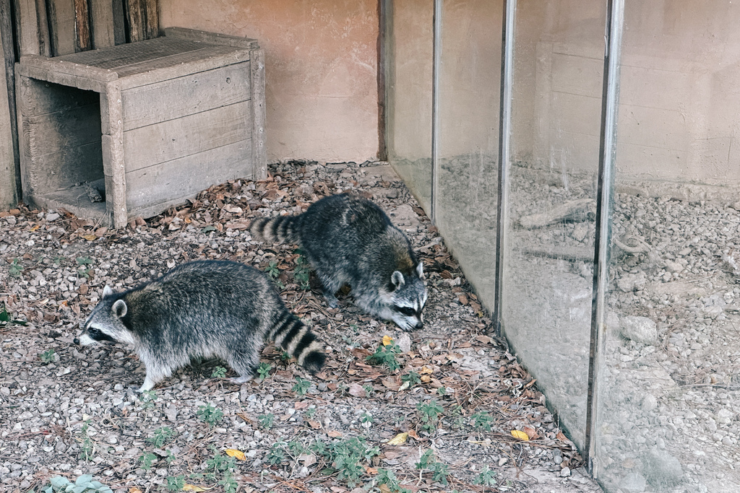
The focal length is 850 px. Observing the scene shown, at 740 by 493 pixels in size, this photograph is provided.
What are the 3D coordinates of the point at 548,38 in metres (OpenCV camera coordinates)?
(0.81, -0.94, 3.83)

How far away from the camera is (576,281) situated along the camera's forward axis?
11.7 ft

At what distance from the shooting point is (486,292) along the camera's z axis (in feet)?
16.7

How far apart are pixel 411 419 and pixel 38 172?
152 inches

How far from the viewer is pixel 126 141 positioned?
5965mm

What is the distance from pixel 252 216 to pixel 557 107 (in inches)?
128

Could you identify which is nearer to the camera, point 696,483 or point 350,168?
point 696,483

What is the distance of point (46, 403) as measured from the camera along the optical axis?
162 inches

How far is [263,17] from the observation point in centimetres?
715

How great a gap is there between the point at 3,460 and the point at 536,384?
251cm

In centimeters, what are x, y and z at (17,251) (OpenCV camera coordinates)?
(-243, 3, 584)

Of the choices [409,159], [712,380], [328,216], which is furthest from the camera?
[409,159]

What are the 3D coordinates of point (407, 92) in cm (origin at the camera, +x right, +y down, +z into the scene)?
(30, -123, 674)

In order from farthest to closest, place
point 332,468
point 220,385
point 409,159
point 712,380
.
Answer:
point 409,159
point 220,385
point 332,468
point 712,380

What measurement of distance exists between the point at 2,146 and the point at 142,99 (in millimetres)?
1189

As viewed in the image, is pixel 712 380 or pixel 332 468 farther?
pixel 332 468

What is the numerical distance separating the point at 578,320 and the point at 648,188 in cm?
79

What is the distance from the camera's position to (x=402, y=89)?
6867 millimetres

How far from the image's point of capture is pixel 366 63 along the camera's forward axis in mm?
7332

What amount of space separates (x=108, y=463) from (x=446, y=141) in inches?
127

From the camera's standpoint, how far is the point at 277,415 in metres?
4.11

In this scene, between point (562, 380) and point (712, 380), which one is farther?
point (562, 380)

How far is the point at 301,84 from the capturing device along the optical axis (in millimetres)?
7316
